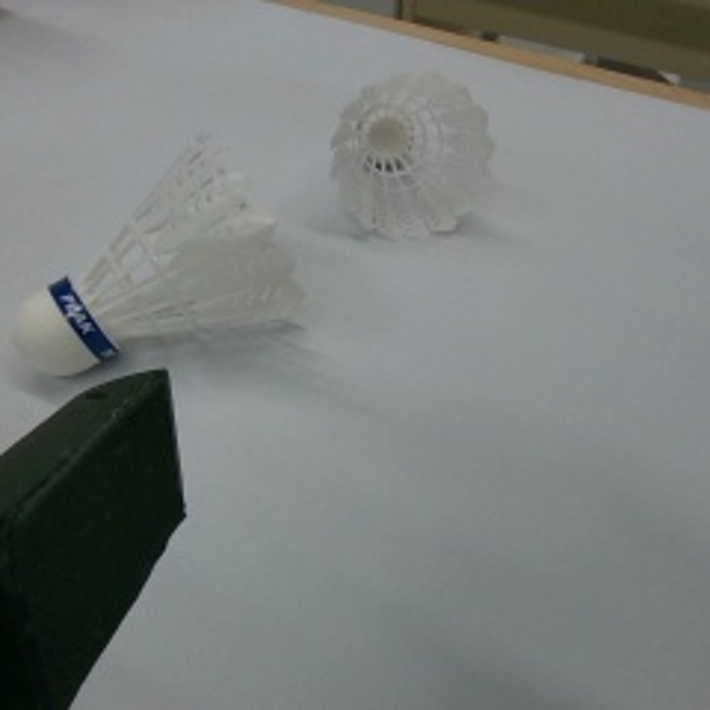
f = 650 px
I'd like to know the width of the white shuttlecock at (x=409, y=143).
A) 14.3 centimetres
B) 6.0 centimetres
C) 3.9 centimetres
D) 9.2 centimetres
B
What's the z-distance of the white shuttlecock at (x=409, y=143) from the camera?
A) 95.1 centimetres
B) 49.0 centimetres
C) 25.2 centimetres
C
